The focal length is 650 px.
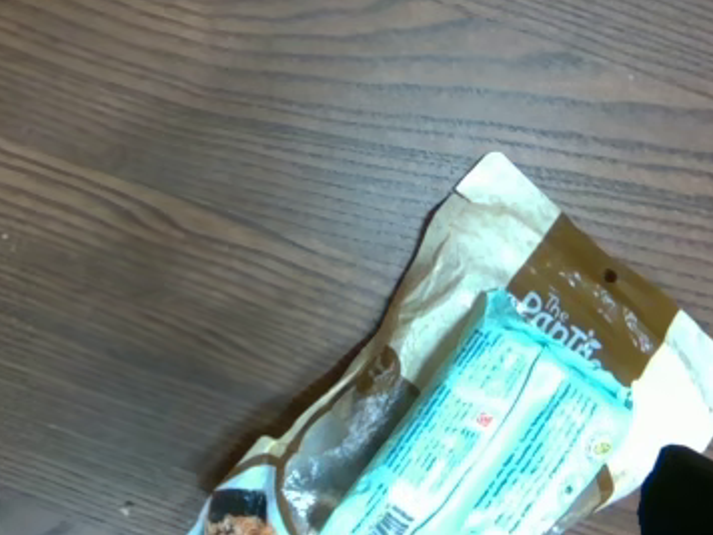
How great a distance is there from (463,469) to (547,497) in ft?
0.109

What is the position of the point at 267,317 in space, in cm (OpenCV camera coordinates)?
(-4.2, 2.3, 29.9)

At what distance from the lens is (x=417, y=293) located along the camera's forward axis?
289 millimetres

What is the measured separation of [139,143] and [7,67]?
0.068m

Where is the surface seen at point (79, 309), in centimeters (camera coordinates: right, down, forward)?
(-12.8, 1.9, 28.9)

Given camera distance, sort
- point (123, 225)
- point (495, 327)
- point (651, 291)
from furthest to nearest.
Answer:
point (651, 291) > point (123, 225) > point (495, 327)

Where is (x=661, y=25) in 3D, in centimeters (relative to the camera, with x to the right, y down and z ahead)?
(13.9, -11.1, 30.8)

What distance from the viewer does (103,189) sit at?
0.937 ft

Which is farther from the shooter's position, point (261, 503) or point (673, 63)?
point (673, 63)

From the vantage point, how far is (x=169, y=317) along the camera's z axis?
29.4 centimetres

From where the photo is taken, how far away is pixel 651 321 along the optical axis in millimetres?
301

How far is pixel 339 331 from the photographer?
0.304 meters

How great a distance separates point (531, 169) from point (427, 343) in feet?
0.318

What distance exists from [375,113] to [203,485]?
191mm

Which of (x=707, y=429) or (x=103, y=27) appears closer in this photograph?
(x=103, y=27)

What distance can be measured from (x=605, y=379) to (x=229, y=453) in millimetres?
168

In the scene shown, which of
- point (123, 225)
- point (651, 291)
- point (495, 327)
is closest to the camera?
point (495, 327)

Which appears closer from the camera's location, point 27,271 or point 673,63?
point 27,271

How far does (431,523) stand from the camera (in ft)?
0.847

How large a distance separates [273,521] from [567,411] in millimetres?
130

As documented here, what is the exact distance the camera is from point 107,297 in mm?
290

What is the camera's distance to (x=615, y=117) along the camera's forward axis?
309mm

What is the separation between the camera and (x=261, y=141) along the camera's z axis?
0.292 m
